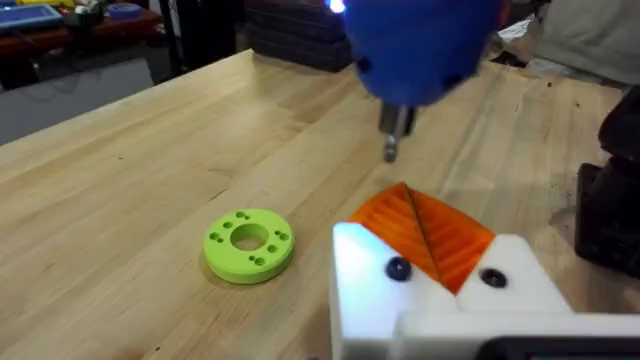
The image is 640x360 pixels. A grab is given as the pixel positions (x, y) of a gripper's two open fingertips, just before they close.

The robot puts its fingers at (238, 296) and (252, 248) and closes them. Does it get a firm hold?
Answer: Yes

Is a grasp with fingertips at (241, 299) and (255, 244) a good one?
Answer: Yes

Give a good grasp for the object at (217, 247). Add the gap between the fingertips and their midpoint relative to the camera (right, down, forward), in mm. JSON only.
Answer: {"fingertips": [[252, 248], [302, 242]], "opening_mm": 52, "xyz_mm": [-41, 64, 379]}

